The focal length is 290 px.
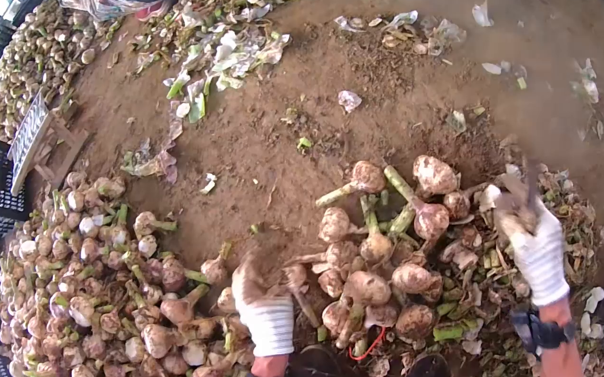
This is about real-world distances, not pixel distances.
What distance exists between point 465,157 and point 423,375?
0.373 m

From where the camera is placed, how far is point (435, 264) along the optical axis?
416 mm

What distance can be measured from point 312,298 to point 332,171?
221 mm

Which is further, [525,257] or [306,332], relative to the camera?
[306,332]

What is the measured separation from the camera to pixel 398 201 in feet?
1.515

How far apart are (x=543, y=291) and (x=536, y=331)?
0.207ft

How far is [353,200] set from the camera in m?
0.475

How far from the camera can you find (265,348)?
309 mm

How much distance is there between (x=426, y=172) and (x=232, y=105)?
39.2cm

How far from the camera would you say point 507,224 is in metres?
0.272

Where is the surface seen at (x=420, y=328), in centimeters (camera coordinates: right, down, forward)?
(17.3, 19.9, 36.4)

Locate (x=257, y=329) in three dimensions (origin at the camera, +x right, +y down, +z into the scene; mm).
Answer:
(-55, 169, 320)

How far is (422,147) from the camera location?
46.3cm

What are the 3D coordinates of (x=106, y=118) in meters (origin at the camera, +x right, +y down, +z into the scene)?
(-0.550, -0.219, 0.677)

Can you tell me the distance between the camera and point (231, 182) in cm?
54.7

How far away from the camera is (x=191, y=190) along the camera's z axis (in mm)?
569

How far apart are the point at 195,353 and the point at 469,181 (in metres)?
0.564

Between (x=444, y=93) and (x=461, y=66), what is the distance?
7.7 centimetres

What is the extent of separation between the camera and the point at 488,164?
42.7 centimetres
